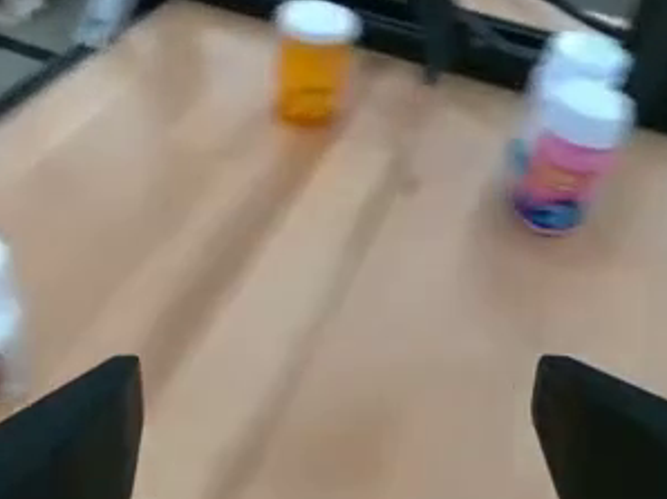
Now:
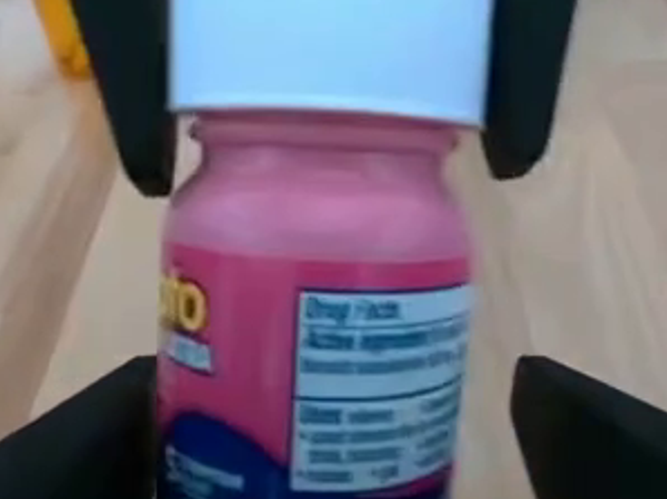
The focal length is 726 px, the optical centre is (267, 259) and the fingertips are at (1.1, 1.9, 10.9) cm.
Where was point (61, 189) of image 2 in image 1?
[257, 193]
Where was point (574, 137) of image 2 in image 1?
[616, 274]
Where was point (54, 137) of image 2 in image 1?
[261, 157]
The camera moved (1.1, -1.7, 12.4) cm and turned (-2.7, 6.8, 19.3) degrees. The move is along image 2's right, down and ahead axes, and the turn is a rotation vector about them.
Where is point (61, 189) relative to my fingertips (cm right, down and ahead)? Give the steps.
Match in image 1: (257, 193)
Lens distortion: small
Corrected for the turn = (257, 193) rotated by (2.7, -6.8, -19.3) degrees = (144, 180)
Shift in x = 144 - 61 = 83 px
Pixels from centre = 144 - 267 = -123 px
Depth = (focal length * move right - pixels from centre * move ahead) / shift = (726 * 1.1 - (-123) * 12.4) / 83 = (798.6 - (-1525.2)) / 83 = 2323.8 / 83 = 28.0 cm
Right of the camera = (x - centre x) * depth / focal length = (61 - 267) * 28.0 / 726 = -7.9 cm
Down from the camera = (y - centre y) * depth / focal length = (189 - 259) * 28.0 / 726 = -2.7 cm
From the fingertips = (right, down, depth) - fingertips = (-7.9, -2.7, 28.0) - (1.1, 1.9, 10.9) = (-9.0, -4.6, 17.1) cm
Between the fingers? no
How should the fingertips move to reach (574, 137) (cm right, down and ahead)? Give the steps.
Match in image 1: (616, 274)
Lens distortion: small
Corrected for the turn = (616, 274) rotated by (2.7, -6.8, -19.3) degrees = (498, 143)
Shift in x = 498 - 574 = -76 px
Pixels from centre = 498 - 267 = 231 px
Depth = (focal length * move right - pixels from centre * move ahead) / shift = (726 * 1.1 - 231 * 12.4) / (-76) = (798.6 - 2864.4) / (-76) = -2065.8 / (-76) = 27.2 cm
Right of the camera = (x - centre x) * depth / focal length = (574 - 267) * 27.2 / 726 = 11.5 cm
Down from the camera = (y - centre y) * depth / focal length = (137 - 259) * 27.2 / 726 = -4.6 cm
From the fingertips = (right, down, depth) - fingertips = (11.5, -4.6, 27.2) - (1.1, 1.9, 10.9) = (10.4, -6.5, 16.3) cm
Between the fingers? no
